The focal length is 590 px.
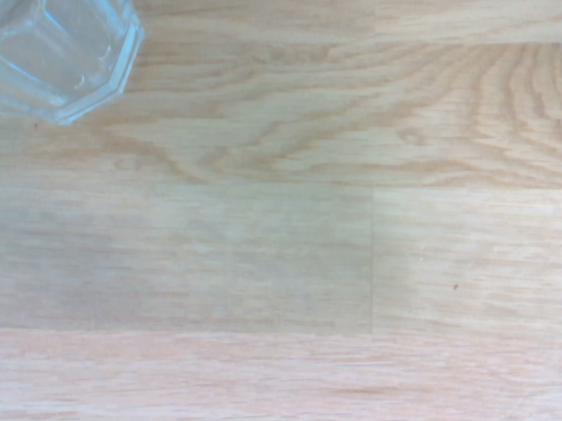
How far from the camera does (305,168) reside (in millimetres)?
207

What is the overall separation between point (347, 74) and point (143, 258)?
0.316 ft

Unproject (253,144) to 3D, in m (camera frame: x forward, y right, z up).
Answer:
(0.208, -0.010, 0.023)

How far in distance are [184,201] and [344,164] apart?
0.058 metres

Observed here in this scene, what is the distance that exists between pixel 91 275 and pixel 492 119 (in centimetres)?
14.9

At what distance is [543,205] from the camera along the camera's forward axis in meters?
0.207

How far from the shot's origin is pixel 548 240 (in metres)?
0.206

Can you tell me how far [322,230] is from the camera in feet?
0.676

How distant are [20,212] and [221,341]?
3.26 inches

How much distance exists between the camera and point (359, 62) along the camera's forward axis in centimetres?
20.9

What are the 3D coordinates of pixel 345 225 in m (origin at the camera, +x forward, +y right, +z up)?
(0.206, 0.022, -0.005)

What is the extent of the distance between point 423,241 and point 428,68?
0.061 meters

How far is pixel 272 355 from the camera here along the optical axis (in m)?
0.204

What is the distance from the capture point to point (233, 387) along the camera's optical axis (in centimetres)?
20.3

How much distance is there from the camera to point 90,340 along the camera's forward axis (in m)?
0.204

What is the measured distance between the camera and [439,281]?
0.674 feet

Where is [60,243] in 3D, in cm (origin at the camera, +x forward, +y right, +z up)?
(20.6, -7.6, -1.1)

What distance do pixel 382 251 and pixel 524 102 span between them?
72 millimetres
